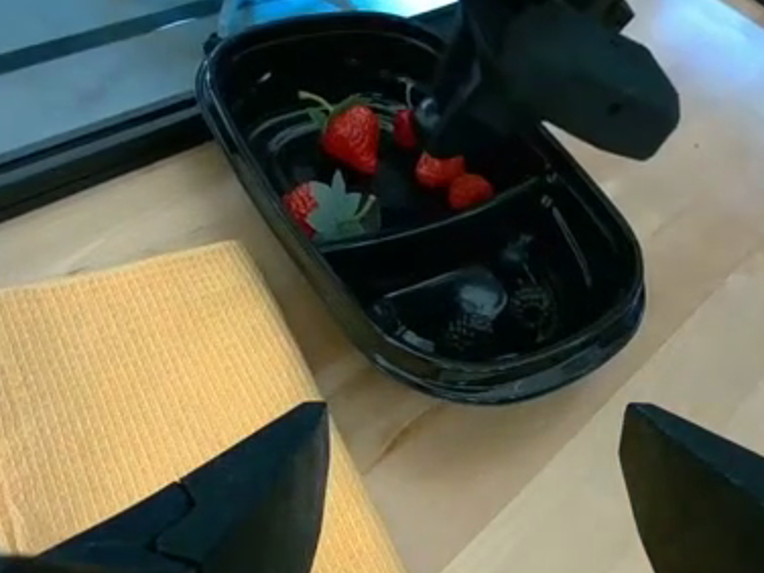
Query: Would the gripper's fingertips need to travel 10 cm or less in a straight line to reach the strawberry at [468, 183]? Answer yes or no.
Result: No.
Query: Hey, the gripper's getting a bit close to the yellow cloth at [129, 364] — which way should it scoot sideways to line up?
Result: left
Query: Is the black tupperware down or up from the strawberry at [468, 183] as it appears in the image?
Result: down
